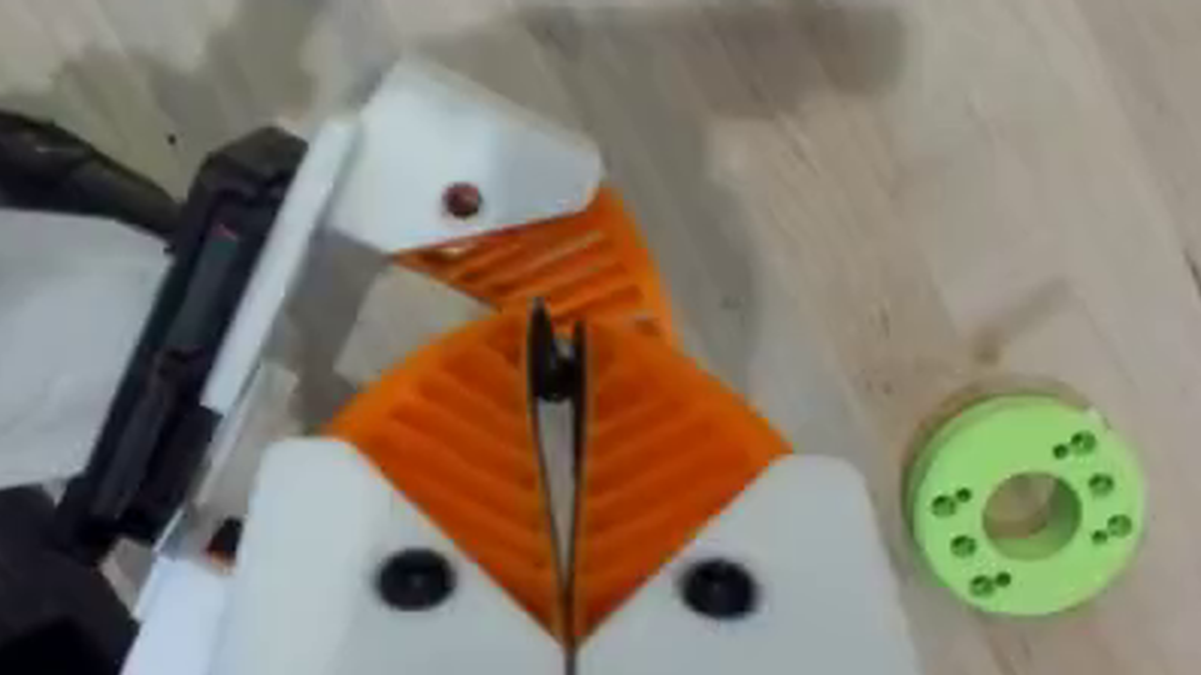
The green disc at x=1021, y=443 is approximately 8.8 centimetres in width.
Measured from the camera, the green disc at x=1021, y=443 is 42.6 centimetres away.
